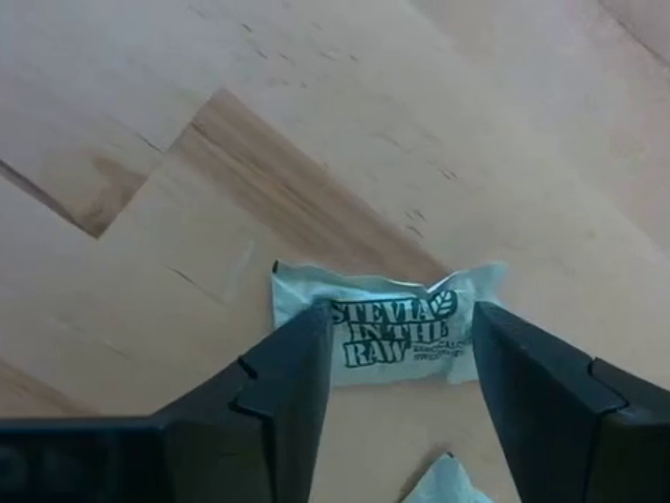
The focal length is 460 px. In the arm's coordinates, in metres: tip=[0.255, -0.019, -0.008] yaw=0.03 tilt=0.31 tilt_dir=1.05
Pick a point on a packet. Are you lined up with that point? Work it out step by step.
Packet: pixel (342, 315)
Spot straight below the gripper: (409, 325)
Gap right in the image: about -0.017 m
Gap up in the image: about 0.004 m
Image right, in the arm's axes = (cos(yaw), sin(yaw)) = (cos(0.03), sin(0.03)) = (1.000, 0.030)
Image up, in the arm's axes = (-sin(yaw), cos(yaw)) = (-0.030, 1.000)
Move = gap right * image right + gap up * image up = -0.017 * (1.000, 0.030) + 0.004 * (-0.030, 1.000) = (-0.017, 0.003) m
New position = tip + move = (0.255, -0.019) + (-0.017, 0.003) = (0.238, -0.016) m
Length of the move = sqrt((-0.017)^2 + 0.003^2) = 0.017 m
Lined up (within 0.02 m)? 0.017 < 0.02, so yes
